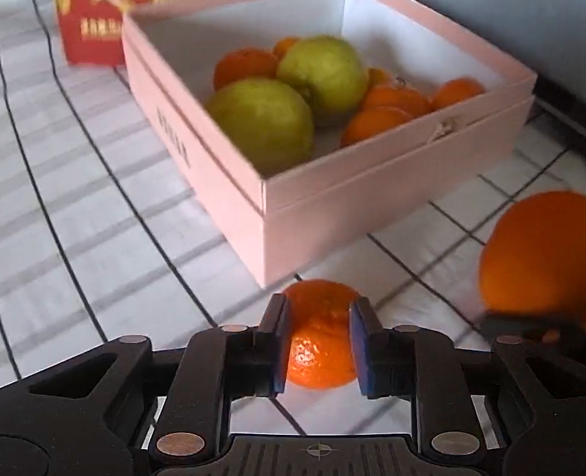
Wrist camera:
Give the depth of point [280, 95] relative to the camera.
226 millimeters
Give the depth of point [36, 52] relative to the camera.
322 millimeters
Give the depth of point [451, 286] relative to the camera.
228 millimeters
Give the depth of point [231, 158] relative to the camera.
193 millimeters
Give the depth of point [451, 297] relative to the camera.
224 millimeters
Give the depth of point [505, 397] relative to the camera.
79 millimeters
